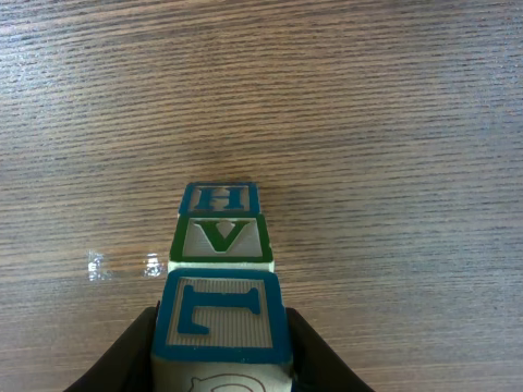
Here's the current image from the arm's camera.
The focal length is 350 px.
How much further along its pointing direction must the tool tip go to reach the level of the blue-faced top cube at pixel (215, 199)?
0.047m.
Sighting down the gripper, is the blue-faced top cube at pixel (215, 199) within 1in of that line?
Yes.
